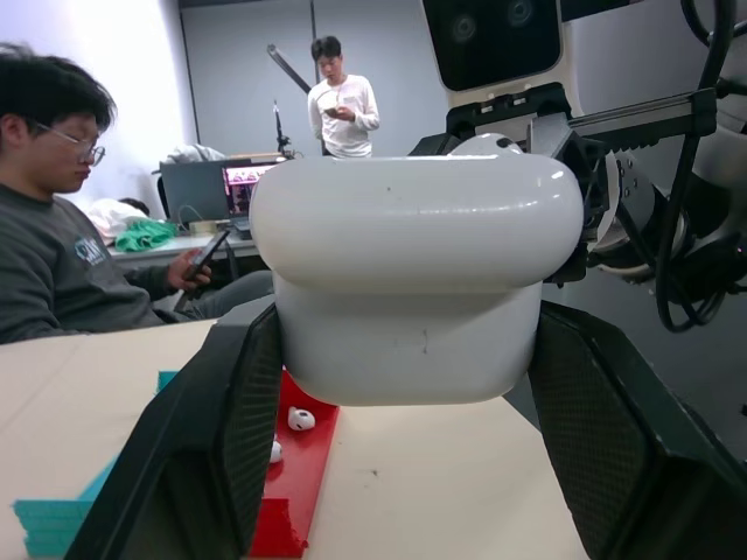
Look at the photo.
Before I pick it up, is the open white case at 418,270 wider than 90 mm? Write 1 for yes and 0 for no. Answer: 0
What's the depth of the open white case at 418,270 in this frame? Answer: 74 mm.
